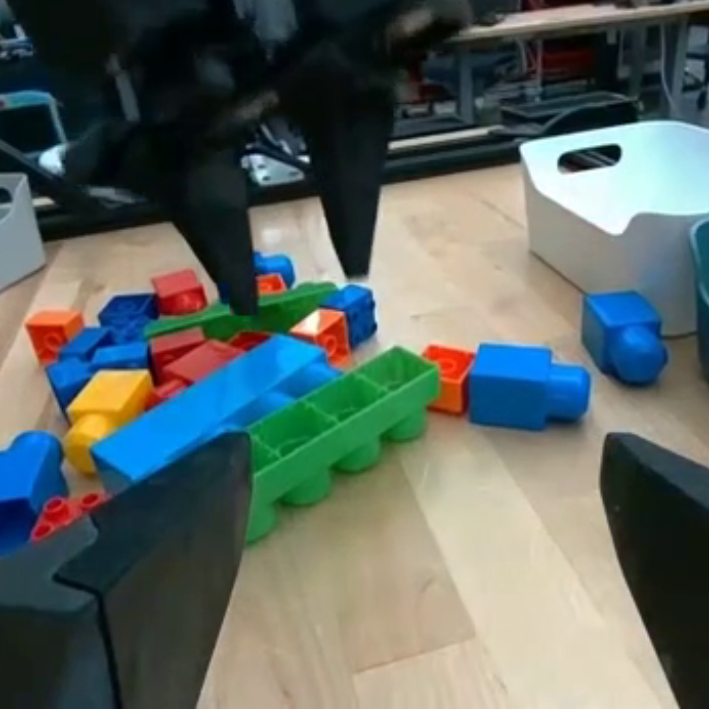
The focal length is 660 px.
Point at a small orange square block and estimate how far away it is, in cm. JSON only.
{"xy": [453, 404], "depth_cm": 35.6}
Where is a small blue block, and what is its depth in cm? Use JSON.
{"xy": [349, 300], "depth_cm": 42.3}
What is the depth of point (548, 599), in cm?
25.2
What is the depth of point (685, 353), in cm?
39.0
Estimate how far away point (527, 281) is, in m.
0.497
